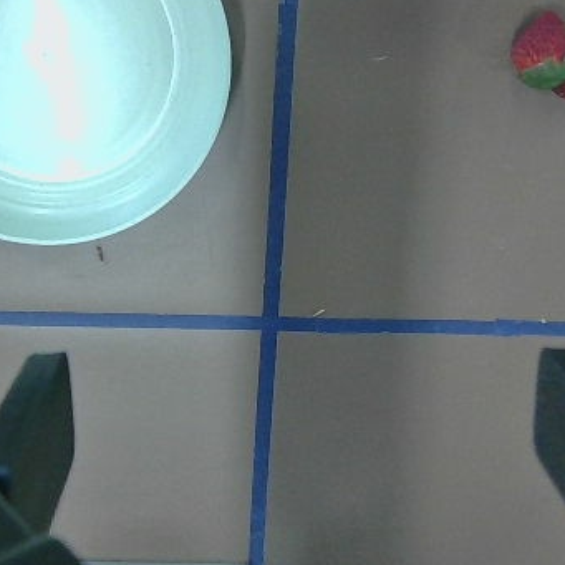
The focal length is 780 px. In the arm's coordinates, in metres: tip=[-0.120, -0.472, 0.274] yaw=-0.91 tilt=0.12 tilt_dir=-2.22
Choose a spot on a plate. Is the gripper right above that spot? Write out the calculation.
Plate: pixel (32, 35)
Spot straight below the gripper: (262, 89)
Gap right in the image ≈ -0.119 m
Gap up in the image ≈ 0.033 m
Image right, in the arm's axes = (cos(yaw), sin(yaw)) = (cos(-0.91), sin(-0.91)) = (0.614, -0.790)
Image up, in the arm's axes = (-sin(yaw), cos(yaw)) = (0.790, 0.614)
Move = gap right × image right + gap up × image up = -0.119 × (0.614, -0.790) + 0.033 × (0.790, 0.614) = (-0.047, 0.114) m
Target = tip + move = (-0.120, -0.472) + (-0.047, 0.114) = (-0.167, -0.358) m
Distance to move = √((-0.047)² + 0.114²) = 0.123 m
Lined up (within 0.02 m)? 0.123 ≥ 0.02, so no
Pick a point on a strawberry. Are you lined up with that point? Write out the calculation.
Strawberry: pixel (544, 57)
Spot straight below the gripper: (262, 89)
Gap right in the image ≈ 0.141 m
Gap up in the image ≈ 0.018 m
Image right, in the arm's axes = (cos(yaw), sin(yaw)) = (cos(-0.91), sin(-0.91)) = (0.614, -0.790)
Image up, in the arm's axes = (-sin(yaw), cos(yaw)) = (0.790, 0.614)
Move = gap right × image right + gap up × image up = 0.141 × (0.614, -0.790) + 0.018 × (0.790, 0.614) = (0.101, -0.100) m
Target = tip + move = (-0.120, -0.472) + (0.101, -0.100) = (-0.019, -0.572) m
Distance to move = √(0.101² + (-0.100)²) = 0.142 m
Lined up (within 0.02 m)? 0.142 ≥ 0.02, so no
